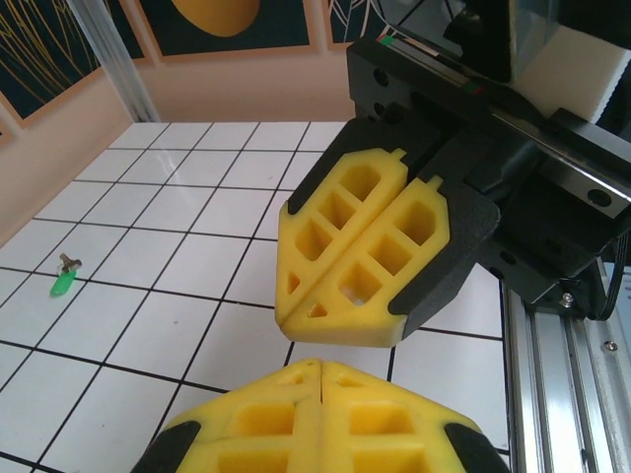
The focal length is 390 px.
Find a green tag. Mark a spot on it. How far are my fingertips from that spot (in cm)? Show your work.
Where the fingertips would meet: pixel (319, 380), depth ~ 9.4 cm
Green tag: pixel (62, 285), depth ~ 50.8 cm
Ahead = object depth - fingertip depth = 50.8 - 9.4 = 41.4 cm
Right of the fingertips ~ -33.1 cm
Down from the fingertips ~ 2.7 cm
Straight-line distance = sqrt(ahead**2 + right**2 + down**2) = sqrt(41.4**2 + (-33.1)**2 + 2.7**2) = 53.1 cm
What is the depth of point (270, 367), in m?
0.384
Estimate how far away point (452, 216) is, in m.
0.106
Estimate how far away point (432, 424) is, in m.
0.063
